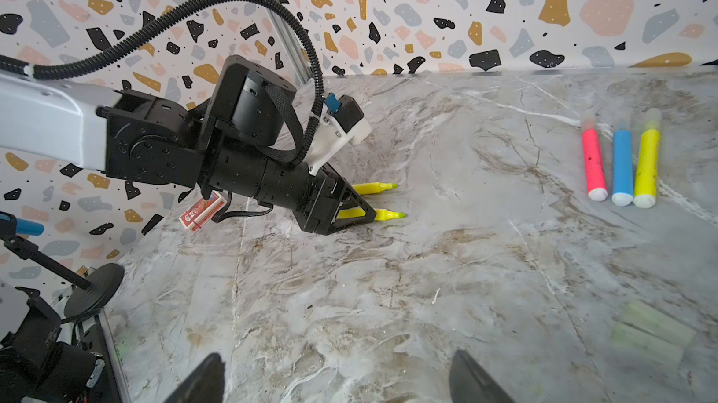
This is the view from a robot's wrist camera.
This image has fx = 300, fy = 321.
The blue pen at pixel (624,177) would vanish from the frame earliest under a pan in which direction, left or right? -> Left
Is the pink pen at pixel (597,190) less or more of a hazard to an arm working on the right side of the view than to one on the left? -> More
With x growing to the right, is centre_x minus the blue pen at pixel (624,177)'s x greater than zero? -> No
